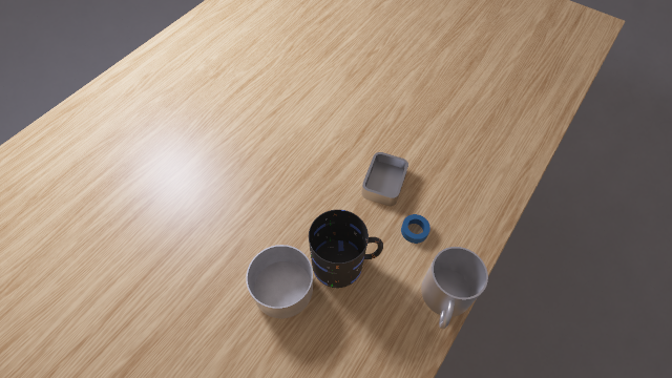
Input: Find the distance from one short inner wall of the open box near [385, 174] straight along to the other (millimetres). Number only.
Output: 90
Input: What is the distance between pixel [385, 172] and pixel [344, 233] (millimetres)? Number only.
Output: 181
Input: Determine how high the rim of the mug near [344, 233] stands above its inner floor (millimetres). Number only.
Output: 113
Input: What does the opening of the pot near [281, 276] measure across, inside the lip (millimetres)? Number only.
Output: 106
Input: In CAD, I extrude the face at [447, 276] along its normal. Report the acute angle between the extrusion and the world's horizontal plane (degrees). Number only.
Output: 90
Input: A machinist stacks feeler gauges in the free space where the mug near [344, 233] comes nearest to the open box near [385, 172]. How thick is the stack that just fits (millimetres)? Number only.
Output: 104
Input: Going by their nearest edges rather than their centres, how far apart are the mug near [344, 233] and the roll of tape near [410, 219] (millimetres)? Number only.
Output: 75
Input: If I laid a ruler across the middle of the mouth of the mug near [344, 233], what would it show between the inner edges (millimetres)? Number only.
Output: 95
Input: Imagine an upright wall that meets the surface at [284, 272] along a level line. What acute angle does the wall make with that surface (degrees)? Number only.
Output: 90
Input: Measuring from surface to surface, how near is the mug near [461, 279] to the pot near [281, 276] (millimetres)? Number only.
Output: 191
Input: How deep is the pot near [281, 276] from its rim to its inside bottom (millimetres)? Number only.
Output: 61
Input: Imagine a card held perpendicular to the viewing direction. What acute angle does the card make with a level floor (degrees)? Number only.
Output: 32
